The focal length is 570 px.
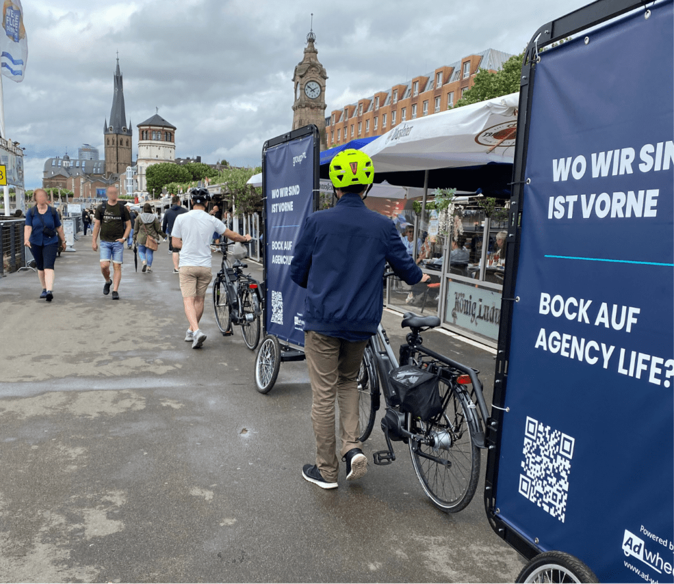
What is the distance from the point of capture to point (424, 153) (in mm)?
8211

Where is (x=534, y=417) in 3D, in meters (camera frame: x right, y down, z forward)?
(0.79, 0.50, 2.29)

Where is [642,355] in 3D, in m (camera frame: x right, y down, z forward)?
(0.96, 0.20, 1.81)

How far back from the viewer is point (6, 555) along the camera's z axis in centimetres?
277

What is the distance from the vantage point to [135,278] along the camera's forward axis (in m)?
14.0

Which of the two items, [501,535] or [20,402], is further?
[20,402]

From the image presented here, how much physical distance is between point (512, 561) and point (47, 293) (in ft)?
31.2

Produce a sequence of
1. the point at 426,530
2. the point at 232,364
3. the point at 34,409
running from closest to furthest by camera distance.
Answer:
the point at 426,530, the point at 34,409, the point at 232,364

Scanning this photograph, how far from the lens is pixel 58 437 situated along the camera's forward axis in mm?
4246

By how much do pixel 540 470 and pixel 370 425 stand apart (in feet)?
6.61

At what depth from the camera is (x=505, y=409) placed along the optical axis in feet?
8.04

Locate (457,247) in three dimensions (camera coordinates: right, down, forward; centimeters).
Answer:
(178, -65, 845)

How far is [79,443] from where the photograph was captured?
4152 mm

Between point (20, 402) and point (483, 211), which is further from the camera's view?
point (483, 211)

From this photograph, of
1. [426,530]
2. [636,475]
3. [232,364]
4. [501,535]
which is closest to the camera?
[636,475]

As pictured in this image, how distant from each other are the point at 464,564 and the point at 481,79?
3029 centimetres

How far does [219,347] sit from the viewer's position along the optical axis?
7.28 meters

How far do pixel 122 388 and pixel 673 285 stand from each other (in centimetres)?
494

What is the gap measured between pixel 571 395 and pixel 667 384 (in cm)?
42

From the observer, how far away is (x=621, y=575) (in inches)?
73.7

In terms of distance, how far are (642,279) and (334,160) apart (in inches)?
78.8

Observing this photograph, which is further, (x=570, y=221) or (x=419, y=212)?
(x=419, y=212)

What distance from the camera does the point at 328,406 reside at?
3.50 m
